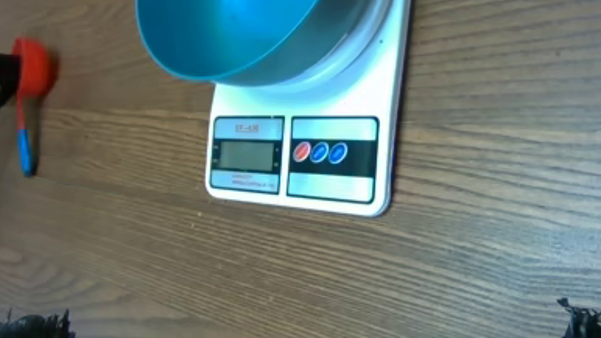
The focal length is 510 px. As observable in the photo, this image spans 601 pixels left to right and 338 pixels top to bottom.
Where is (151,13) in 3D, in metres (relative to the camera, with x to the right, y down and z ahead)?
(-0.100, -0.106, 0.343)

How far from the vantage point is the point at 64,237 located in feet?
1.67

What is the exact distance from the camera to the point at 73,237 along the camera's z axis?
1.646 ft

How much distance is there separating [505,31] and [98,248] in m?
0.39

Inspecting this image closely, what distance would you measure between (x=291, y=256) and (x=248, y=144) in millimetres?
87

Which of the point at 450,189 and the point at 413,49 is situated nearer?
the point at 450,189

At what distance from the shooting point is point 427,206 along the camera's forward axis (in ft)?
1.02

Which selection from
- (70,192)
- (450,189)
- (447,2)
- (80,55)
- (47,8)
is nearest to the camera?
(450,189)

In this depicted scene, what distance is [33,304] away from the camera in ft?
1.70

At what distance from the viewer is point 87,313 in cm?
46.8

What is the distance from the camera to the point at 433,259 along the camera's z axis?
0.994ft

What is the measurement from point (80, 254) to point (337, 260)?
0.926 ft

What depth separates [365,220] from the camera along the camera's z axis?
332mm

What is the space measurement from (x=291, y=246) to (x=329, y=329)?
0.204 ft

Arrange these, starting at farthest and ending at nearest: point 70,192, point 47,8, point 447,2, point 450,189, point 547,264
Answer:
point 47,8 → point 70,192 → point 447,2 → point 450,189 → point 547,264

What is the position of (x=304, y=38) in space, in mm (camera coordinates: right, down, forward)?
(2, -71, 273)

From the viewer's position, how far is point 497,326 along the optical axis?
0.907ft

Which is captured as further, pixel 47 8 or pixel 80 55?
pixel 47 8

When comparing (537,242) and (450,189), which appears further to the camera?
(450,189)

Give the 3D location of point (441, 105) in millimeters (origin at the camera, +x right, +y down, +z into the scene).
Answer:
(89, -41, 317)

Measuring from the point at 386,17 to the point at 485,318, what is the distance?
19.2 centimetres

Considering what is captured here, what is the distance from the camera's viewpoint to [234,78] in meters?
0.29

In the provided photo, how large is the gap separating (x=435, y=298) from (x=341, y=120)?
12.4 cm
